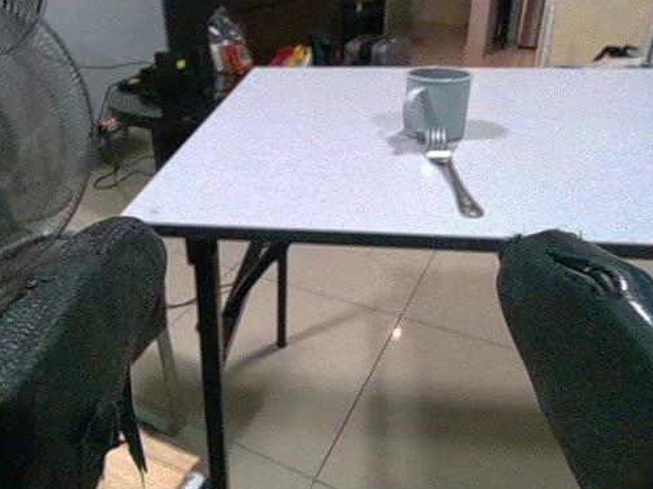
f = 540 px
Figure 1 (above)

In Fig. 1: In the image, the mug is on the right.
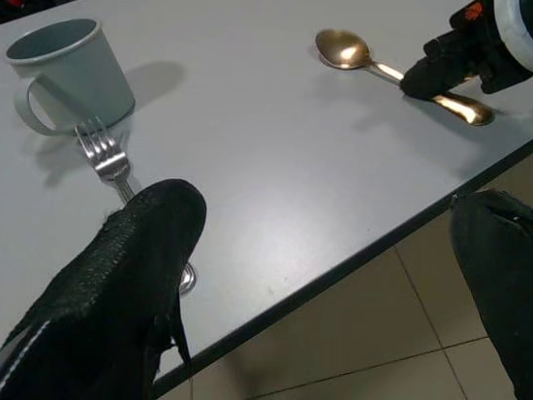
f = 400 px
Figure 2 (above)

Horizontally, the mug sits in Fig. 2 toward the left.
